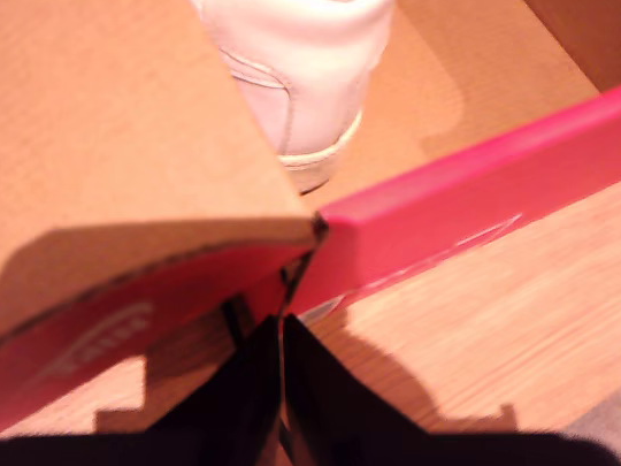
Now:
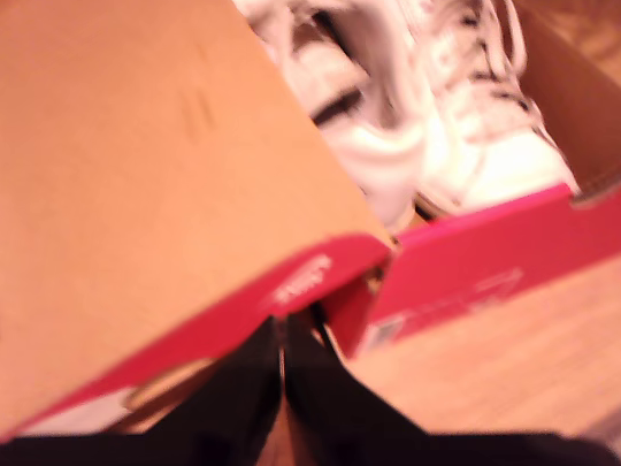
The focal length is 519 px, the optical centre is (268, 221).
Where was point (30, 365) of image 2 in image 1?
out of view
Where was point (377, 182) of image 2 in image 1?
[311, 72]
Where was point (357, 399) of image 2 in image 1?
on the gripper
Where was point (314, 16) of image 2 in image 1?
out of view
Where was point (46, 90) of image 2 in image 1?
out of view
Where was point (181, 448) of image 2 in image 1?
on the gripper
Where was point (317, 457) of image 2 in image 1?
on the gripper
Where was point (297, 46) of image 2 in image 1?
out of view
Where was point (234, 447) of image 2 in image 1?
on the gripper
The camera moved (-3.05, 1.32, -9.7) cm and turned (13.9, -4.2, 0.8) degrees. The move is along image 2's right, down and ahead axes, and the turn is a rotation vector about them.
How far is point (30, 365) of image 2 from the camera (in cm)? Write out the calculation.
Match in image 1: out of view, so can't triangulate
Estimated depth ≈ 23.3 cm
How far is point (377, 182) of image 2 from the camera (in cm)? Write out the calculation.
Match in image 1: (311, 72)
Lens distortion: small
Corrected for the turn = (311, 72) rotated by (-13.9, 4.2, -0.8) degrees = (346, 200)
Parallax in x = 346 − 377 = -31 px
Pixels from centre = 346 − 268 = 78 px
Depth = (focal length × move right − pixels from centre × move ahead) / parallax = (519 × (-3.05) − 78 × (-9.7)) / (-31) = (-1582.95 − (-756.6)) / (-31) = -826.35 / (-31) = 26.7 cm
